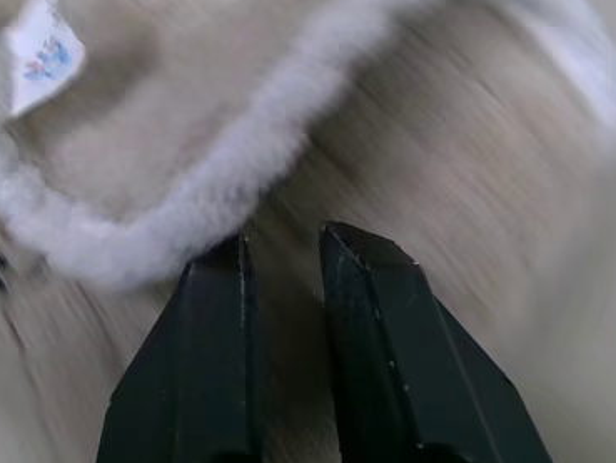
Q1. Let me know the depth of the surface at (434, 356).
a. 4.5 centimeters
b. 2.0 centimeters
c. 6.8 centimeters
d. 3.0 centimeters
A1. c

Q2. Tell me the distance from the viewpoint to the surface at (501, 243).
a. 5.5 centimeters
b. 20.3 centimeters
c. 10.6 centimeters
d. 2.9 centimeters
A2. c

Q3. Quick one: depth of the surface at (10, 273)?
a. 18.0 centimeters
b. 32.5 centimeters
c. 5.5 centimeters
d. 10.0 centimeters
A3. d

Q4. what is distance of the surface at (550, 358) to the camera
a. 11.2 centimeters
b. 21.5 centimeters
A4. a

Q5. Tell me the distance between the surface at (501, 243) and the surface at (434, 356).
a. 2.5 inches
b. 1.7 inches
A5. b

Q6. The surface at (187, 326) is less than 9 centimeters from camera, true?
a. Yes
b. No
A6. a

